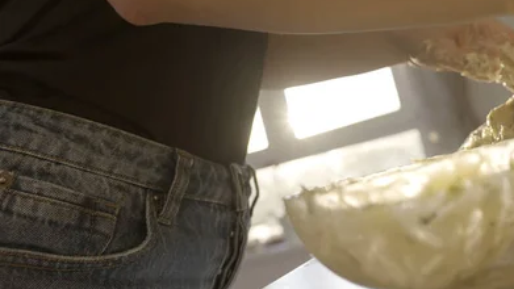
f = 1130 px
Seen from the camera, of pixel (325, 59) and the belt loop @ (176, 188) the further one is pixel (325, 59).
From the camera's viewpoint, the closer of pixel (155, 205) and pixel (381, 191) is pixel (381, 191).
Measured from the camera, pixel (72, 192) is 80 cm away.
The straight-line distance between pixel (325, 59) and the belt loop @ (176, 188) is 33 cm.
